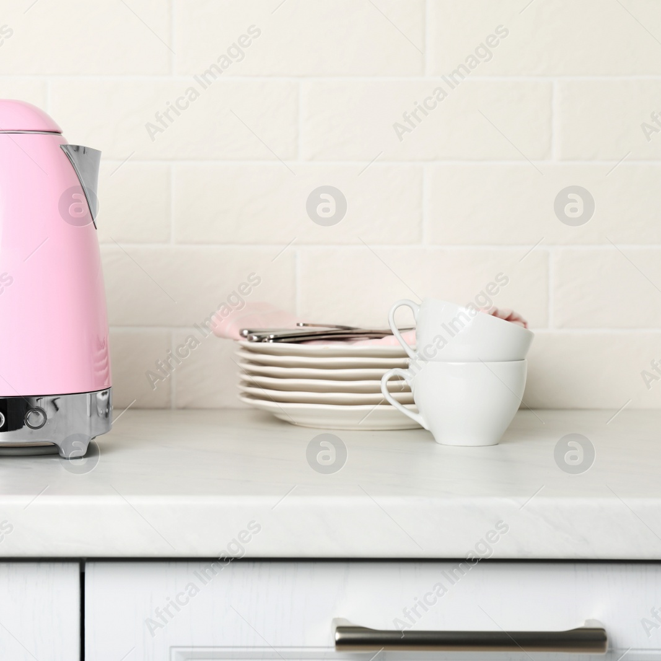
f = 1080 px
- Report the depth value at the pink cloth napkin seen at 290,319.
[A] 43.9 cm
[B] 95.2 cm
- B
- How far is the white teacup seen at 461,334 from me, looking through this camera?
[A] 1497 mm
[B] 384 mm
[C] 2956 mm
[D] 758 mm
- D
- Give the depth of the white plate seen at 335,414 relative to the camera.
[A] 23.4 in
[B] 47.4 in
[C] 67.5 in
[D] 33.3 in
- D
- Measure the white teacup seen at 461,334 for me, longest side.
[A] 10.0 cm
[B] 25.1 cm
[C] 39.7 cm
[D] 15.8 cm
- A
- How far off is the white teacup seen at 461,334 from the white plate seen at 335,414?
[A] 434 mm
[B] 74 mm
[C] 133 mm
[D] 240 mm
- C
